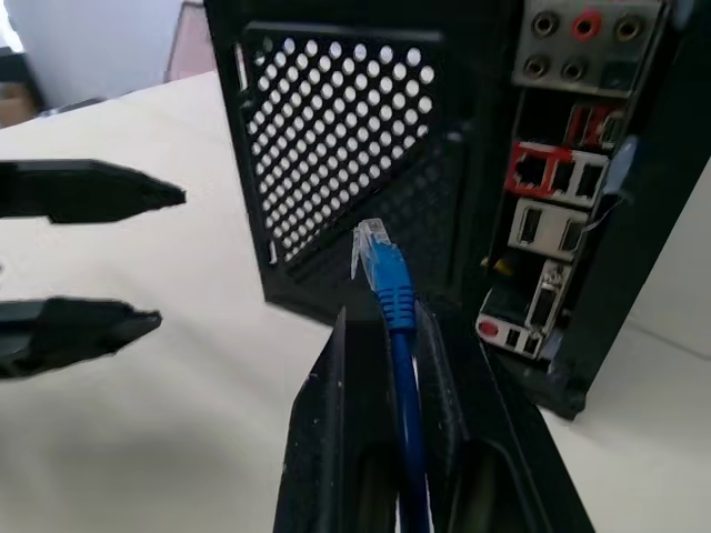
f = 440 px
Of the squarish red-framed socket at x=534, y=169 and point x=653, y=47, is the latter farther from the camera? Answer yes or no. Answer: no
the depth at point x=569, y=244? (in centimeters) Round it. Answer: It's roughly 17 centimeters from the lens.
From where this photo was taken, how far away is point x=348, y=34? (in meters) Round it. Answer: I'd say 0.16 meters.
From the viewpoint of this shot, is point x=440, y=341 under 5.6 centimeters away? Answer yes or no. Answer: no
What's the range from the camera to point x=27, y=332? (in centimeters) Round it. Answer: 14 centimeters.
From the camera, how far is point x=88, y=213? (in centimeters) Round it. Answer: Point x=88, y=213 sits about 18 centimeters away.
